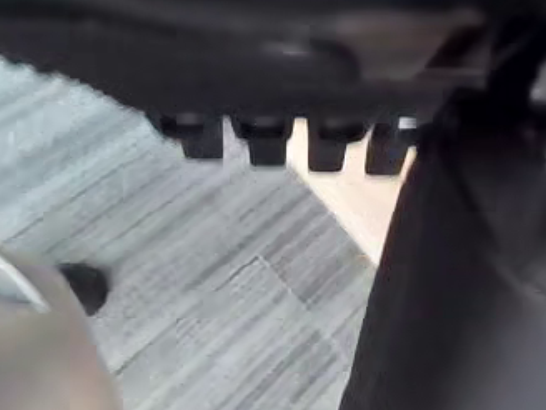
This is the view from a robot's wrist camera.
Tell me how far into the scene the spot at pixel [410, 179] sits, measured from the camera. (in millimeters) 61 mm.
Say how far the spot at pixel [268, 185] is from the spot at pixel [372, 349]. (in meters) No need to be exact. It comes to 0.57 m.
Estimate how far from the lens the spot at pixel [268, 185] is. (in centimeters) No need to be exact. The spot at pixel [268, 185] sits about 63 cm away.
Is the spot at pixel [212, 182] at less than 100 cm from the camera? Yes
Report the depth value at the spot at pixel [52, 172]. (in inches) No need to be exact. I'd estimate 22 in.
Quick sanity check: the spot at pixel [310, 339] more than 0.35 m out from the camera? Yes
